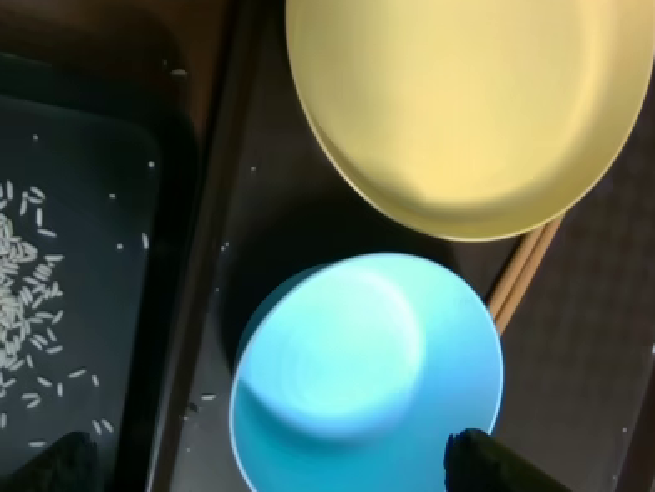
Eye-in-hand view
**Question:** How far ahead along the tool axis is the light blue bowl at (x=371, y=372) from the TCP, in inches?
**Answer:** 5.6 inches

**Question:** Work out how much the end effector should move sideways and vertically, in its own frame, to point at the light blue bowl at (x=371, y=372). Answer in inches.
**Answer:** 1.9 inches right, 3.5 inches down

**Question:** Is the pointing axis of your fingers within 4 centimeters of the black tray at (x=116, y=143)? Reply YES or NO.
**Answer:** NO

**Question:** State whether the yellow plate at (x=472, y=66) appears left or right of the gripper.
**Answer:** right

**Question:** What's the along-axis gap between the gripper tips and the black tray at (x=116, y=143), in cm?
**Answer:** 14.6 centimeters

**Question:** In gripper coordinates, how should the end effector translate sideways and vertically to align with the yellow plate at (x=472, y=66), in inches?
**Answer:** 3.7 inches right, 1.8 inches up

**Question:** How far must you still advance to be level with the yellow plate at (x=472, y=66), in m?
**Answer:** 0.197 meters

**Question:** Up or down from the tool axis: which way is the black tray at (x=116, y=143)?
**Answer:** up

